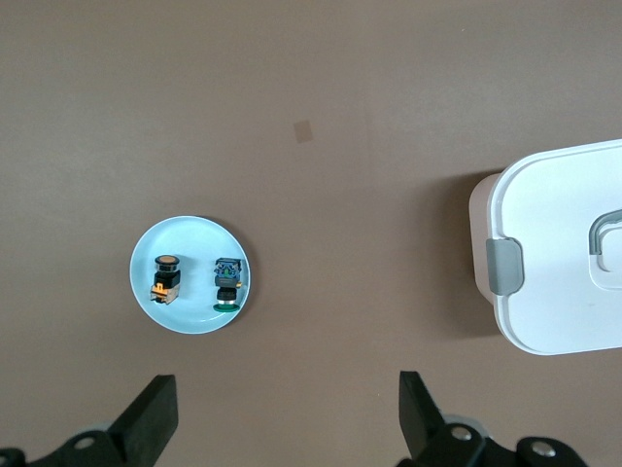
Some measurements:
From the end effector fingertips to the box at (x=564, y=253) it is 39 centimeters.
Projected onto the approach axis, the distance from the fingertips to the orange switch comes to 39 centimeters.
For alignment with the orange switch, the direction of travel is left.
